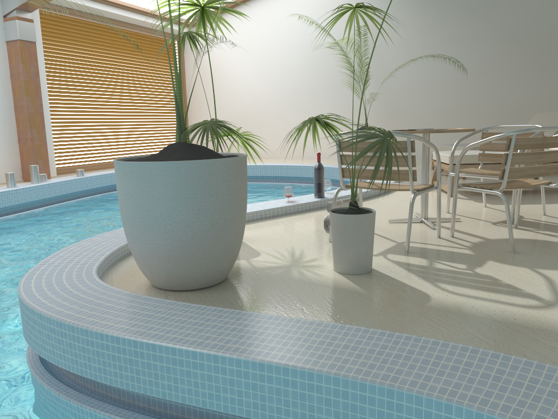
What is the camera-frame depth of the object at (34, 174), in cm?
677.7
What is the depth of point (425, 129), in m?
3.62
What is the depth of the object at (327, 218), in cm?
364.6
